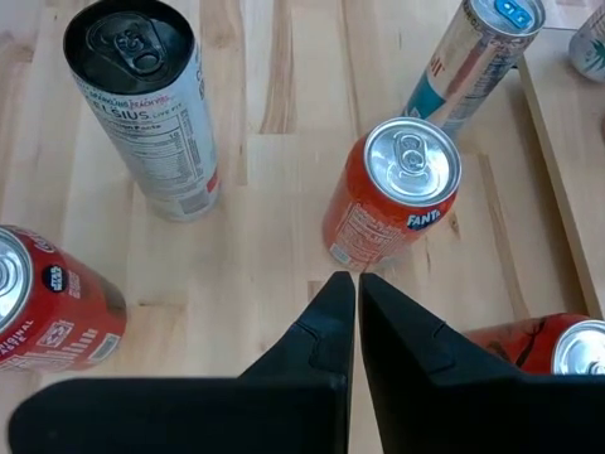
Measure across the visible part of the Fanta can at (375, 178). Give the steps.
Physical size ≈ 6.2 cm
Edge pixels: (352, 148), (420, 235)
Size in the image = sqrt((420 - 352)^2 + (235 - 148)^2) = 110 px
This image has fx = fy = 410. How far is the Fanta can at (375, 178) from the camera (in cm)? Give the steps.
Distance from the camera = focal length * physical size / size in the image = 410 * 6.2 / 110 = 23.1 cm
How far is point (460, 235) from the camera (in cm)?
34.5
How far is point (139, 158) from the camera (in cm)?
22.1
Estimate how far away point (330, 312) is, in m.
0.079
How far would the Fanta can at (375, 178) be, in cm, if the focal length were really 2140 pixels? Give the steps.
Distance from the camera = focal length * physical size / size in the image = 2140 * 6.2 / 110 = 120.6 cm
